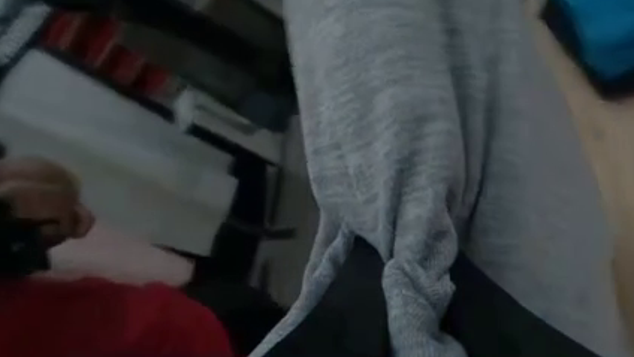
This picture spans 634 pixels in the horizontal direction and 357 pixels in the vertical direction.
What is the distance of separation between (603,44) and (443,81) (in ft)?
1.467

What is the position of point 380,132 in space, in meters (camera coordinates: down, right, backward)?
(-0.010, 0.014, -0.103)

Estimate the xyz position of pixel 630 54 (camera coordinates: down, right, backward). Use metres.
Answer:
(-0.120, 0.302, -0.440)

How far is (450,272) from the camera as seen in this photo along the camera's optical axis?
3.35 inches

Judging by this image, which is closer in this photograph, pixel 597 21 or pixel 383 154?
pixel 383 154

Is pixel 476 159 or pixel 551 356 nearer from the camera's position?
pixel 551 356

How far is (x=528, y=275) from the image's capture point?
0.362 feet

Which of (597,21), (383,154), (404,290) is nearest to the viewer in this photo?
(404,290)

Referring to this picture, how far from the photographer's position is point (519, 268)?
4.32 inches

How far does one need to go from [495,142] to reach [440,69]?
22mm

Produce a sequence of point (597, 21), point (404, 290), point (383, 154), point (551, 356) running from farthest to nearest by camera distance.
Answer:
1. point (597, 21)
2. point (383, 154)
3. point (404, 290)
4. point (551, 356)

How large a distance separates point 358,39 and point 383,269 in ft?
0.179

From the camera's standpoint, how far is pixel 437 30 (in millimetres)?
111

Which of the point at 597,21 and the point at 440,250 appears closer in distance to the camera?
the point at 440,250

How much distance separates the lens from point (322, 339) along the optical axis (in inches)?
2.46

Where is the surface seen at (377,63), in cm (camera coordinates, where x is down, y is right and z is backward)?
(-2.6, 1.4, -10.8)

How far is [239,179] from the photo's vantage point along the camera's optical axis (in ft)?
9.485

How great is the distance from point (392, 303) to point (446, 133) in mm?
41

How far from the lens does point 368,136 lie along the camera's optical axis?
10.5 centimetres

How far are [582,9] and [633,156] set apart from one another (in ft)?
0.590

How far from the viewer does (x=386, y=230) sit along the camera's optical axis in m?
0.094

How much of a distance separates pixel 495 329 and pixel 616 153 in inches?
17.39

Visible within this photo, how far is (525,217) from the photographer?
112 millimetres
